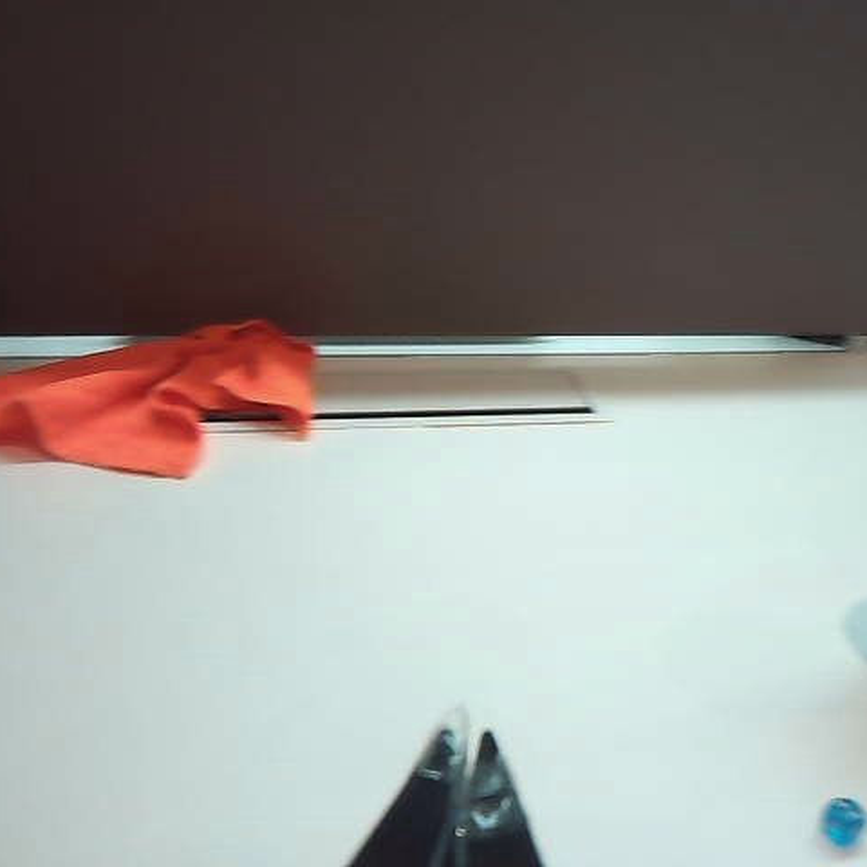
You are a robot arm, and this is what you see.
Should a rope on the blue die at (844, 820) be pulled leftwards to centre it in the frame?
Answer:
Yes
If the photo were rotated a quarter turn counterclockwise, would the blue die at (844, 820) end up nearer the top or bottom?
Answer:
Top
